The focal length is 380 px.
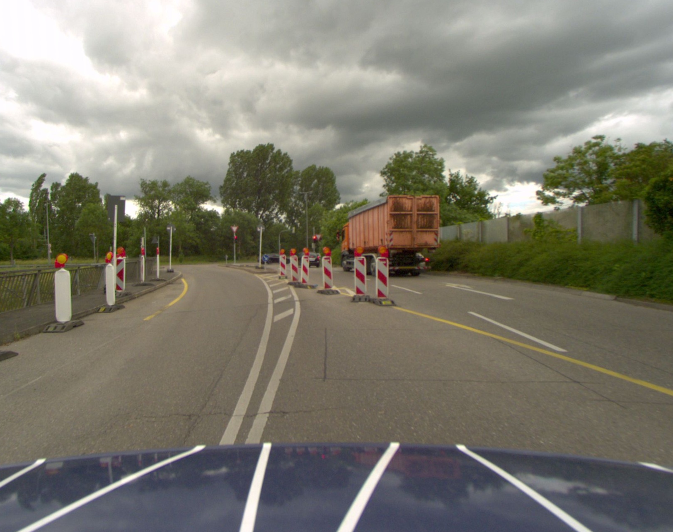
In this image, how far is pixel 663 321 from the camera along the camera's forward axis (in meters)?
9.17

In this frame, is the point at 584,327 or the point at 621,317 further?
the point at 621,317

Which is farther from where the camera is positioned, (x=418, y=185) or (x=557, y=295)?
(x=418, y=185)

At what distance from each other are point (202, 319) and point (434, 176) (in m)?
42.9

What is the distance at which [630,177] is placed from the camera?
1287cm

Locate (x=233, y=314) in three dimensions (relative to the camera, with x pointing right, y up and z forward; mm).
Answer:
(-2690, -1215, 9245)

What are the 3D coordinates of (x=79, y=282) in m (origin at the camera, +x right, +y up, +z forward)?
(-8.54, -0.55, 11.14)

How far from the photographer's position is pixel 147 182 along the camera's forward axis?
65.8 meters

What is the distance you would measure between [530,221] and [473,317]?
368 inches

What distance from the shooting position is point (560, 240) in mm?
15451

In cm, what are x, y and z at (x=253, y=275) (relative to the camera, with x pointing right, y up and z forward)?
(-525, -56, 2247)

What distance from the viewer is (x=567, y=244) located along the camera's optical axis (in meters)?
15.1

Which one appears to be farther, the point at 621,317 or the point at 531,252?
the point at 531,252

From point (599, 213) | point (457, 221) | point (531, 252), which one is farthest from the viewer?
point (457, 221)

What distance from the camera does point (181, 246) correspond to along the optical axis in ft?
219

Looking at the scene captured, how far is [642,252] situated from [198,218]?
64.5 meters

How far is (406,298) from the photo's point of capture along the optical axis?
13.0 m

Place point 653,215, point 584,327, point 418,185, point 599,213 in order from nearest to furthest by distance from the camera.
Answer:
point 584,327 → point 653,215 → point 599,213 → point 418,185

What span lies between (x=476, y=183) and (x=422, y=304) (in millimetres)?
44670

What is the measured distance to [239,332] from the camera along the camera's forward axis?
7355mm

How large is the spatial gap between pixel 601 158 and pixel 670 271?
21.9ft

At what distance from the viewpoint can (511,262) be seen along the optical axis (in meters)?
15.7

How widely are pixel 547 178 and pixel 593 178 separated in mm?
1298
